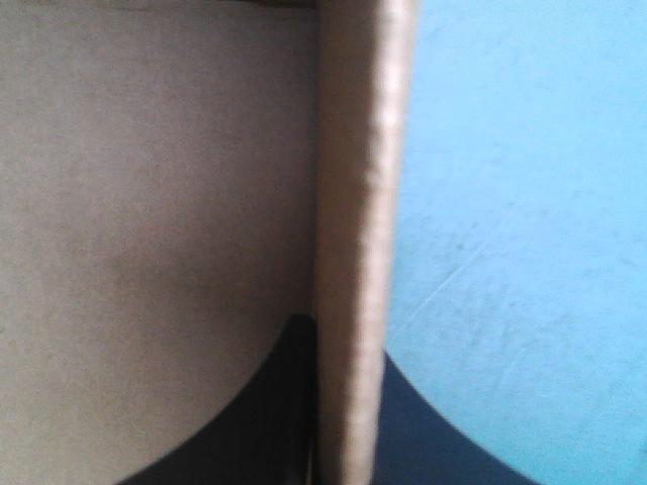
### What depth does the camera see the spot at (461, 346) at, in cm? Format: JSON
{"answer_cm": 19.3}

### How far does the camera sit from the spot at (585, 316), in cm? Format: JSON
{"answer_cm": 19.6}

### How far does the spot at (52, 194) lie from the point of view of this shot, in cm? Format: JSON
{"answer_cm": 17.1}

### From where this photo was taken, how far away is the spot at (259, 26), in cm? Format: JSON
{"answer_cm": 17.0}

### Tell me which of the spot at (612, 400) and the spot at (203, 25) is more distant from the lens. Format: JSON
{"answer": "spot at (612, 400)"}

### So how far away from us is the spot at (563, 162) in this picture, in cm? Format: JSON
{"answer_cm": 18.8}

